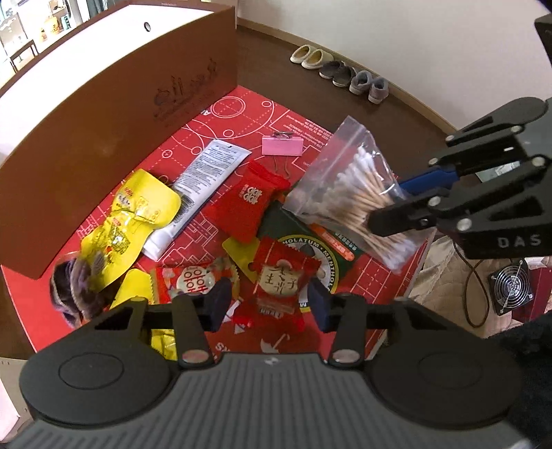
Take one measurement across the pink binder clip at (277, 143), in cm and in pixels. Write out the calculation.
Actual span ~ 4.1 cm
Edges: (261, 143), (303, 144)
Apparent span = sqrt((303 - 261)**2 + (144 - 143)**2) = 42 px
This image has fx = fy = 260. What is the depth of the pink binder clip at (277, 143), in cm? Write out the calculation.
Distance = focal length * actual span / apparent span = 260 * 4.1 / 42 = 25.4 cm
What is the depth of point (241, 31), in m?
1.718
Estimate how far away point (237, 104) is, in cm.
29.2
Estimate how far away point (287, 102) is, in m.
1.306
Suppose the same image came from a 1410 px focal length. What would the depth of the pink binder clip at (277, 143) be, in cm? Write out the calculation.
Distance = focal length * actual span / apparent span = 1410 * 4.1 / 42 = 137.6 cm
